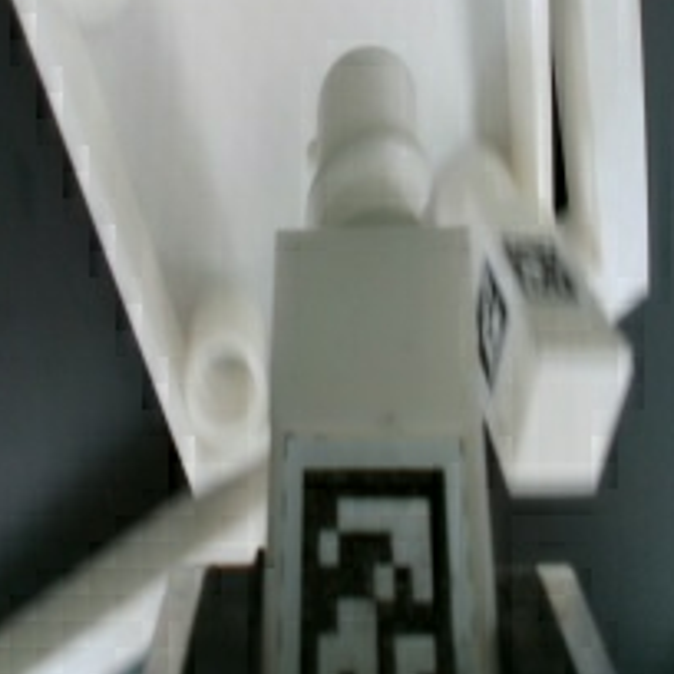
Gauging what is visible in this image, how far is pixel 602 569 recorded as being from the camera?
0.362 metres

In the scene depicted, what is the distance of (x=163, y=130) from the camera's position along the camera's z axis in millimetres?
208

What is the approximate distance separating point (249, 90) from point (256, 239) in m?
0.038

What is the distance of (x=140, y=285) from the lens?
206mm

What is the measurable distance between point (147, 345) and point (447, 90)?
0.138 m

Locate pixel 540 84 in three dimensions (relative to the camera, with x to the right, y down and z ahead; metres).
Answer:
(0.078, -0.055, 0.201)

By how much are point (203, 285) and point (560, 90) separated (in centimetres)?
15.7

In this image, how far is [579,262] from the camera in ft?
0.759

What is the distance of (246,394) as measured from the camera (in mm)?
233

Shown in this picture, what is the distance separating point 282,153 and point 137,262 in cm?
6.4

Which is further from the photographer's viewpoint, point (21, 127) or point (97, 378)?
point (97, 378)

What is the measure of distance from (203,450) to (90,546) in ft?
0.294

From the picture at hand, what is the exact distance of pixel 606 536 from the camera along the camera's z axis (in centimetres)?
34.9

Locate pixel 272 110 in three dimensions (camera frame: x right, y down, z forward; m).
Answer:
(-0.026, -0.052, 0.212)

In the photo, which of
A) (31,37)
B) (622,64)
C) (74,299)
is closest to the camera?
(31,37)

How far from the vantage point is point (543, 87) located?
20.2 cm

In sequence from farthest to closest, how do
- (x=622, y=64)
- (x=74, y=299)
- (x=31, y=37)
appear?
(x=74, y=299) → (x=622, y=64) → (x=31, y=37)

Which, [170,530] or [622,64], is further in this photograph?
[170,530]

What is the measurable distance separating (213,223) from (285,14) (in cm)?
5.9

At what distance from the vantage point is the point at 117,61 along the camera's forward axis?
7.75 inches

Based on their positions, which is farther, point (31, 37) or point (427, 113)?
point (427, 113)

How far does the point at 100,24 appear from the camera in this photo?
0.192 meters

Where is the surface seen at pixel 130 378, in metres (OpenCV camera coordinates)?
(-0.098, 0.011, 0.248)
